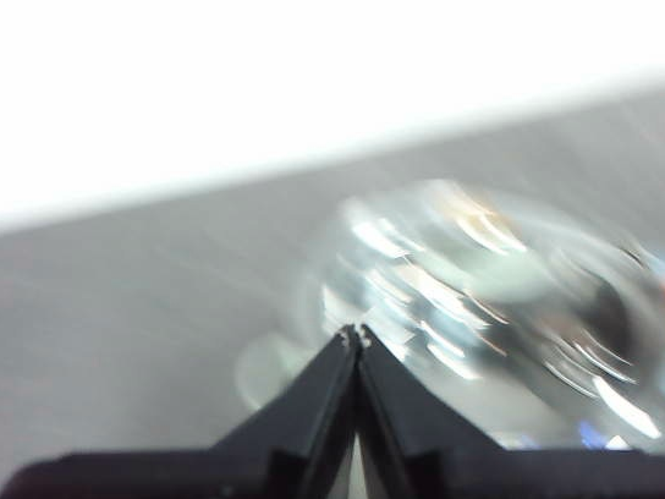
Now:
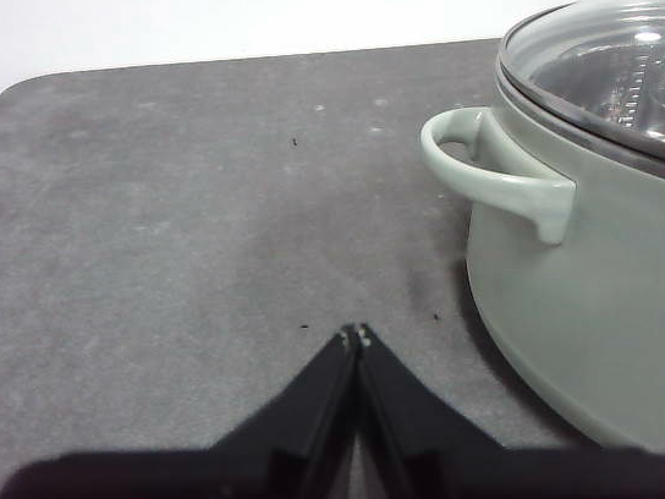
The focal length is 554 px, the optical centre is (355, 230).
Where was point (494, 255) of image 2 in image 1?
hidden
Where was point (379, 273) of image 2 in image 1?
hidden
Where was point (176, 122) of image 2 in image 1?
[56, 298]
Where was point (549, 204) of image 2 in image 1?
hidden
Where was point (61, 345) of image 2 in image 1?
out of view
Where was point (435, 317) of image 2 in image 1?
hidden
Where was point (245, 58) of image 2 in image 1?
[111, 207]
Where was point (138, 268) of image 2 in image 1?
hidden
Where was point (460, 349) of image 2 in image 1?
hidden
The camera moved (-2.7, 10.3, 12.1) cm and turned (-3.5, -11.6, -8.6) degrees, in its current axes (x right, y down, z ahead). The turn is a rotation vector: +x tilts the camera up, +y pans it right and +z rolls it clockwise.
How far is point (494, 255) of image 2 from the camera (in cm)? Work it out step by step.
Same point in image 1: hidden, so can't triangulate
Depth ≈ 24.5 cm
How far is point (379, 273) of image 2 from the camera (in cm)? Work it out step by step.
Same point in image 1: hidden, so can't triangulate
Depth ≈ 34.4 cm
